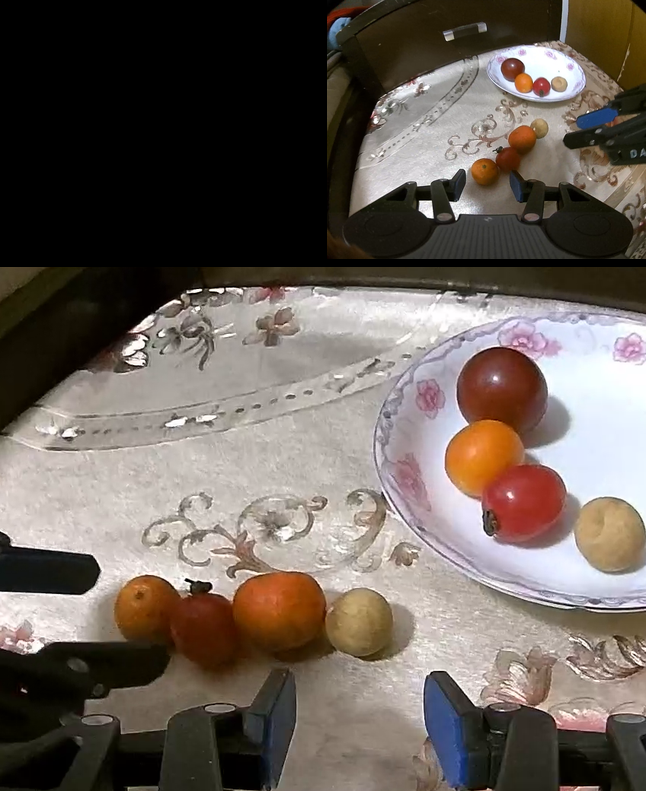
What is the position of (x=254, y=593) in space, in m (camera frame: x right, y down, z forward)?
(-0.025, 0.023, 0.203)

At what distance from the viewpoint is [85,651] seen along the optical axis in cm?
16.8

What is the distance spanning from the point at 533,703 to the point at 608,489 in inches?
3.85

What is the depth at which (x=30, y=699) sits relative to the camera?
14.0 centimetres

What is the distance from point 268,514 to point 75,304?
28.2cm

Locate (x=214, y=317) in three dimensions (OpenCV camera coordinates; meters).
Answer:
(-0.082, -0.158, 0.394)

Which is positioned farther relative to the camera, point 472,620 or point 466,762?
point 472,620

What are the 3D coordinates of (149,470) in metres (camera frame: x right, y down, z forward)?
(-0.097, -0.033, 0.302)

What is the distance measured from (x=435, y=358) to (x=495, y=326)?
40mm

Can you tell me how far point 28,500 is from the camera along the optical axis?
12.18 inches

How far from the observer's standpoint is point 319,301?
14.28 inches

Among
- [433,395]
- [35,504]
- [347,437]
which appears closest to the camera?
[433,395]

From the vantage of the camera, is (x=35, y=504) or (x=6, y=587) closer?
(x=6, y=587)

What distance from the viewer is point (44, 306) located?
14.80 inches

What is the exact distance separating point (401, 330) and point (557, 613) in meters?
0.205

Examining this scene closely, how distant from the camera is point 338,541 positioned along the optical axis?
242mm

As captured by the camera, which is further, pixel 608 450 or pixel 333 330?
pixel 333 330

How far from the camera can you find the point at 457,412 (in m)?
0.259

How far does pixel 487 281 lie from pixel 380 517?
17.8cm

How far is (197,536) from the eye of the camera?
0.863ft

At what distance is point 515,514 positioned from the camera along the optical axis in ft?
0.636

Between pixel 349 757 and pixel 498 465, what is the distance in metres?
0.123

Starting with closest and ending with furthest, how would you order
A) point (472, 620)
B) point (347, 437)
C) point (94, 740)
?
point (94, 740) < point (472, 620) < point (347, 437)
